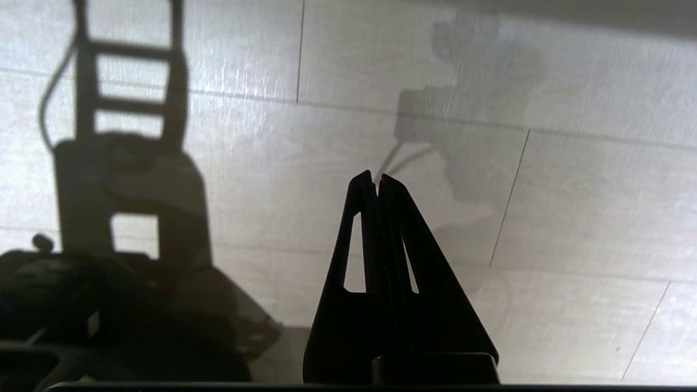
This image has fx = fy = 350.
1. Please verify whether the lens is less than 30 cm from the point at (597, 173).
No
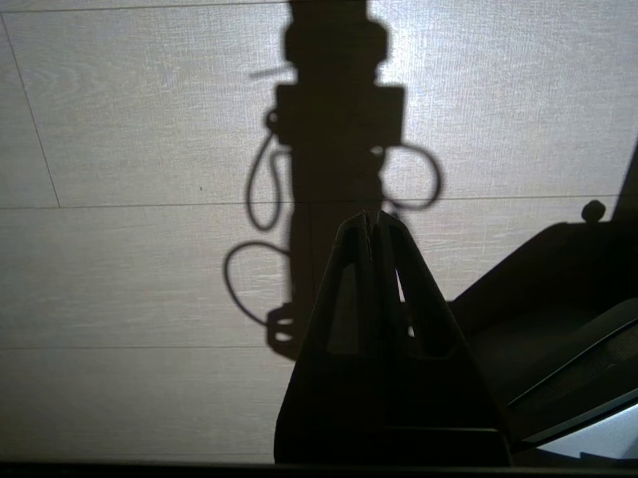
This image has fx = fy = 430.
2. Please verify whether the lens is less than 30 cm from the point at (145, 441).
No
